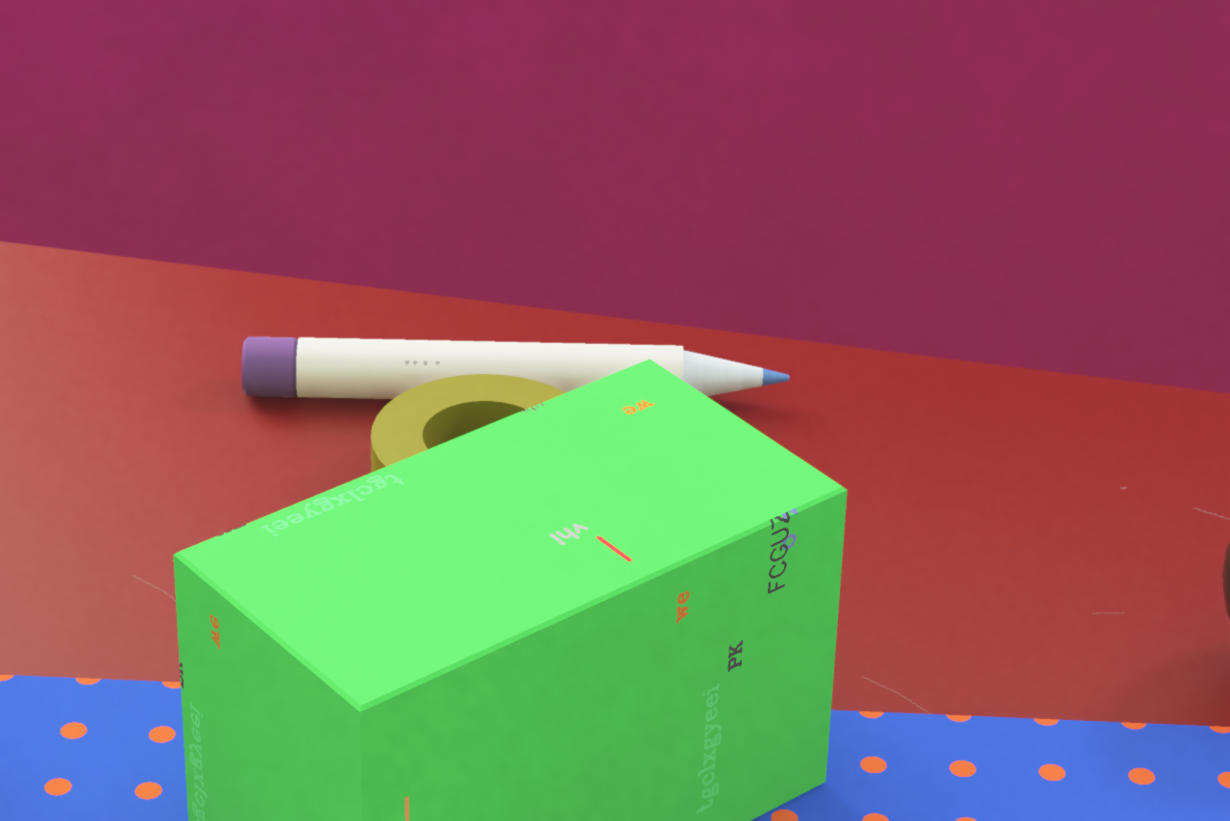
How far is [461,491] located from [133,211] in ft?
1.785

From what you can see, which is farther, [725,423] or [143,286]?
[143,286]

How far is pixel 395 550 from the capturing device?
0.710 m

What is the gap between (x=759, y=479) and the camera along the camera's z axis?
2.413 ft

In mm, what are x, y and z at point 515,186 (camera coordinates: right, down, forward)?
(-35, -80, 1208)

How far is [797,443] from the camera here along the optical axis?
0.903 meters

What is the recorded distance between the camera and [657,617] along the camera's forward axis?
0.711m

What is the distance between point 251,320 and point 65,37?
29.9 centimetres

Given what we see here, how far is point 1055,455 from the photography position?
901 millimetres

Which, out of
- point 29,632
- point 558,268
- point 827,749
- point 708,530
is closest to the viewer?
point 708,530

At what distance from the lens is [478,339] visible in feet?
3.095

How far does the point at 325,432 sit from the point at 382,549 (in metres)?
0.196

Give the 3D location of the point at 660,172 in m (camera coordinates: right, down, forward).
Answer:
(0.016, -0.083, 1.193)

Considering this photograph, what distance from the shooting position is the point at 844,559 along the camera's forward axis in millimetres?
858

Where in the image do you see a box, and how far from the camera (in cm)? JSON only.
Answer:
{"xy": [525, 627], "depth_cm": 68.8}

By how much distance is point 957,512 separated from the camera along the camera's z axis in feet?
2.878

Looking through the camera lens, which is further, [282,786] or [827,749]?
[827,749]

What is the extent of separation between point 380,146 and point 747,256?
0.447 feet
